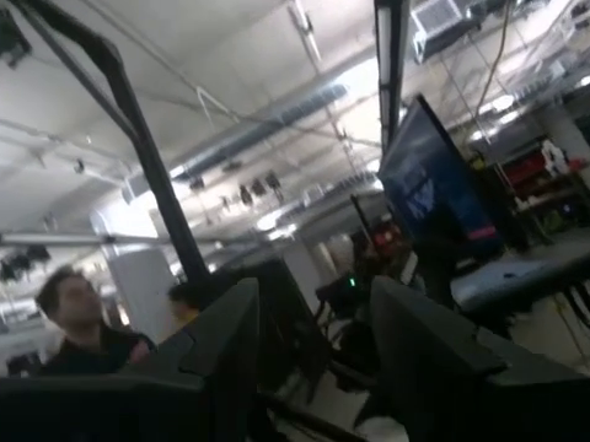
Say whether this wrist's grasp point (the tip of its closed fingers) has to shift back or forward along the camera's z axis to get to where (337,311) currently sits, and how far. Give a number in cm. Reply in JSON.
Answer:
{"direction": "forward", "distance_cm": 48.8}

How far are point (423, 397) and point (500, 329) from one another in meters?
1.120

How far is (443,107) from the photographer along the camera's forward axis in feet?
16.059

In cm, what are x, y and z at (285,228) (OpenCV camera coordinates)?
(-12.0, 9.9, 492.1)

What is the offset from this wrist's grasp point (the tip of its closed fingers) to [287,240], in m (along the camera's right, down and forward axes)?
(-0.111, 0.215, 4.818)

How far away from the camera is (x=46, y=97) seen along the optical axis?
2.648m

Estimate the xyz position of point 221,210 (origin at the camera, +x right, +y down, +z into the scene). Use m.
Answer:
(-0.916, -0.129, 4.951)

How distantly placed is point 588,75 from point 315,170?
3.348m

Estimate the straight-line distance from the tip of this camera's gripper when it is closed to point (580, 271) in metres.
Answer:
1.174

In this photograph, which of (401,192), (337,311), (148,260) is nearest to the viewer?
(337,311)

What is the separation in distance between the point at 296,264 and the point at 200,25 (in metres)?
2.718

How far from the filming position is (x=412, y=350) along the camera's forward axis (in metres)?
0.080

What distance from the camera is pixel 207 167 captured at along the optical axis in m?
3.891

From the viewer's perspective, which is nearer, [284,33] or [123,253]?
[284,33]

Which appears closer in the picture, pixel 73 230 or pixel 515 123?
pixel 73 230

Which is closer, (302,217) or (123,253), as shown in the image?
(123,253)

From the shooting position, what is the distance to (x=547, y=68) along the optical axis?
15.955 feet

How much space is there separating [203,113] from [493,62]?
333.5 cm

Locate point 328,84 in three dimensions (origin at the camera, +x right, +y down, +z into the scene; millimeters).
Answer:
(301, -1243, 3647)

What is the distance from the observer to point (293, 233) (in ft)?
16.115

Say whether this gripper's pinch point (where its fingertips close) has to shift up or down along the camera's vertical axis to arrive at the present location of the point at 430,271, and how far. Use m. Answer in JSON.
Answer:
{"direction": "down", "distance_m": 0.081}

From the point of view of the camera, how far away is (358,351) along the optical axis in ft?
1.727

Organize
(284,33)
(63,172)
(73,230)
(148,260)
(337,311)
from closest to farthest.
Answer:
(337,311)
(284,33)
(63,172)
(73,230)
(148,260)

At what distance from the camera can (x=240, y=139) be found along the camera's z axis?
3783mm

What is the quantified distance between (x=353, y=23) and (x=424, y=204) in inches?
97.81

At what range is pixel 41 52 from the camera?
2.336 meters

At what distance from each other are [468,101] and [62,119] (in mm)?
4437
